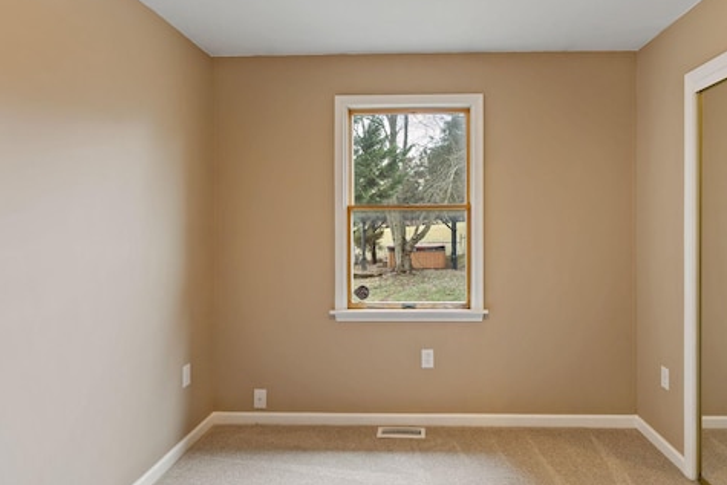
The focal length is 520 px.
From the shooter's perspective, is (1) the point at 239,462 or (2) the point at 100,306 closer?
(2) the point at 100,306

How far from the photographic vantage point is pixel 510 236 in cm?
342

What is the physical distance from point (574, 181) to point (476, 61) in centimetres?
104

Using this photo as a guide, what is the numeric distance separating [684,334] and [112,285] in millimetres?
2922

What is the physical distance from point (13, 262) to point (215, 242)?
5.64 ft

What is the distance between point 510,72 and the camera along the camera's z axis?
3.37 meters

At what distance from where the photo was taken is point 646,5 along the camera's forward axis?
2577mm

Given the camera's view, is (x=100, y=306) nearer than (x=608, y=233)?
Yes

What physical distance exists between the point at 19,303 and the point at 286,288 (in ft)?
5.89

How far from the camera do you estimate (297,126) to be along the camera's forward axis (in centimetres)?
356

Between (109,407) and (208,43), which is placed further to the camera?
(208,43)

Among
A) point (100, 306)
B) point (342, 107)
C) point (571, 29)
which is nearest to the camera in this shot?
point (100, 306)

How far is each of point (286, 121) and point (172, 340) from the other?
1.58 m

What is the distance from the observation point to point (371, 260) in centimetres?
361

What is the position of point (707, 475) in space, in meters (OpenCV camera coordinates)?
(1.76, 1.19, 2.53)

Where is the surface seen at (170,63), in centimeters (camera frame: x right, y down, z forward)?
(-109, -103, 304)

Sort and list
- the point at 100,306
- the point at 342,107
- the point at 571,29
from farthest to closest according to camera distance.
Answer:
the point at 342,107 → the point at 571,29 → the point at 100,306

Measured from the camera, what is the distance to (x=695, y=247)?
2589 mm

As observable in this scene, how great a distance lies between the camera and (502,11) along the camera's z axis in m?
2.71

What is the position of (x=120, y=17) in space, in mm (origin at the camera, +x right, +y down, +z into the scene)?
(-1152, -1076, 2551)

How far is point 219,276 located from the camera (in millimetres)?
3665

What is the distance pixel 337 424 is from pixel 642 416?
2027mm

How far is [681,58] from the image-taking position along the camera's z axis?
2696 millimetres
